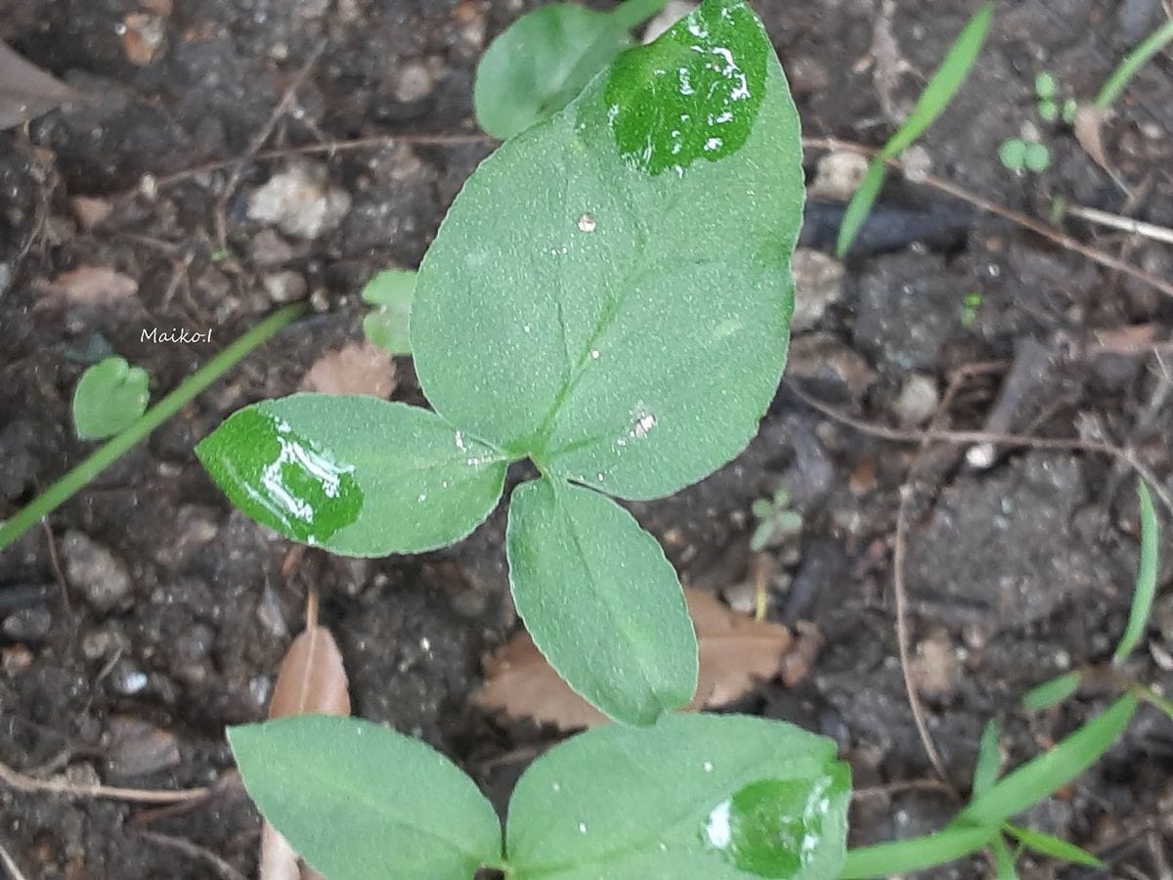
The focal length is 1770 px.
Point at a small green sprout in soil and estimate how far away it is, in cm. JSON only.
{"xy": [109, 399], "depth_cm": 22.5}
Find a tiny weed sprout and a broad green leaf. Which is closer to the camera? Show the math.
Tiny weed sprout: pixel (389, 310), depth ≈ 22.8 cm
Broad green leaf: pixel (353, 471), depth ≈ 18.5 cm
Compare the depths: 18.5 < 22.8
Closer: broad green leaf
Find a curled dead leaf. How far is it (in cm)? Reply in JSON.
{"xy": [715, 684], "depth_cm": 22.6}
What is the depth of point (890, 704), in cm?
22.8
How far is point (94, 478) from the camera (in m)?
0.226
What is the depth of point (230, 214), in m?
0.235
